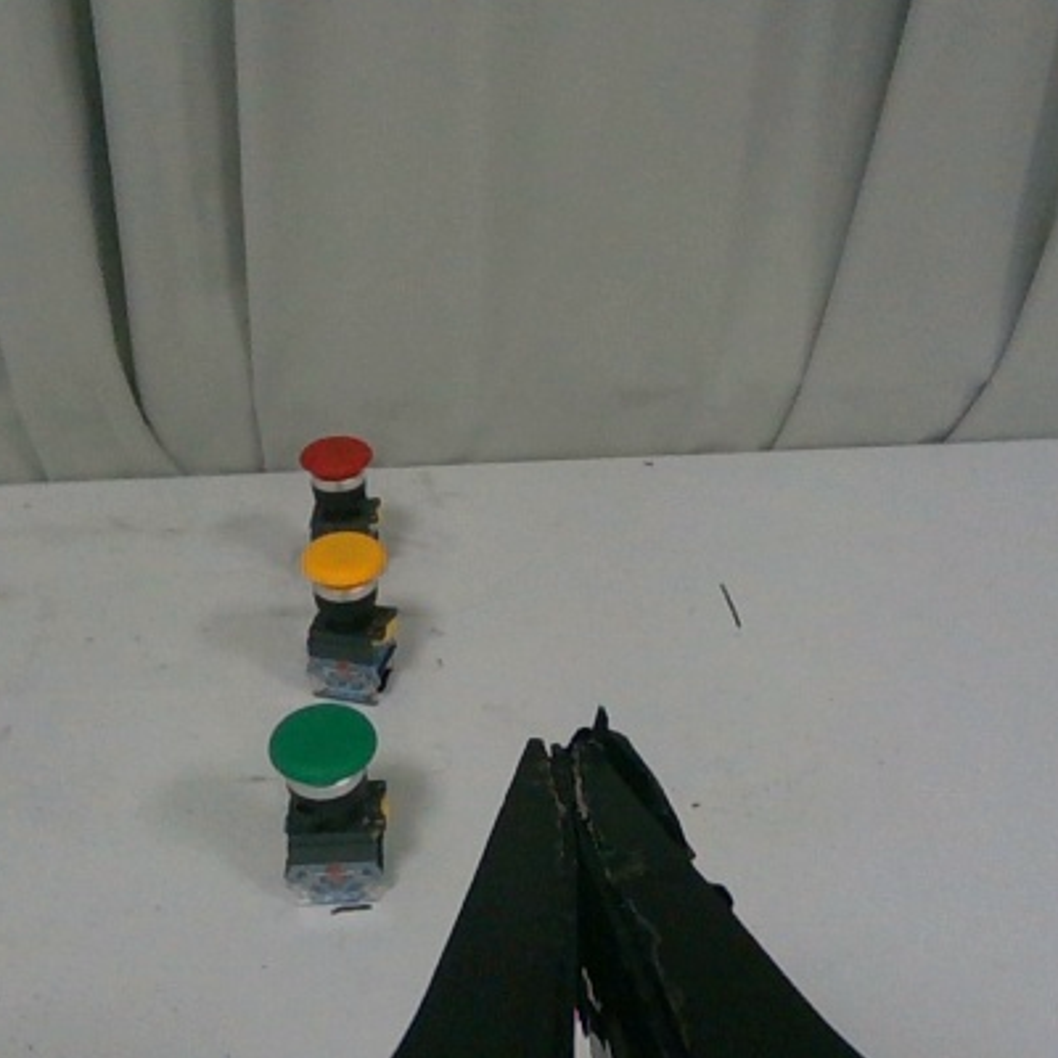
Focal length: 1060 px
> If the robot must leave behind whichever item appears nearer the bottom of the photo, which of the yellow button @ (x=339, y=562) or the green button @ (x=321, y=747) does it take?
the yellow button
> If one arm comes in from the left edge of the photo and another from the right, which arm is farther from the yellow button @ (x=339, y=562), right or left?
right
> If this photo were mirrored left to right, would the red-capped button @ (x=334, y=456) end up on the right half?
yes
